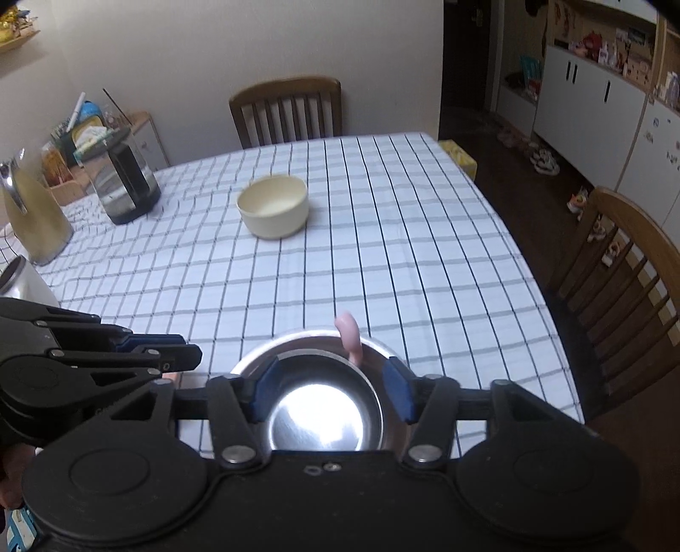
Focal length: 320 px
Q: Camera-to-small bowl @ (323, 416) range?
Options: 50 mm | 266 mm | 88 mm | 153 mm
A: 266 mm
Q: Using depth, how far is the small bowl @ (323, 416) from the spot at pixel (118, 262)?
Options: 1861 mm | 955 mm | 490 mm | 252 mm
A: 490 mm
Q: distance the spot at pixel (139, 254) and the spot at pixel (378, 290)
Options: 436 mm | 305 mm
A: 436 mm
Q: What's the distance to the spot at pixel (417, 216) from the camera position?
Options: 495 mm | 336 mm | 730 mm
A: 495 mm
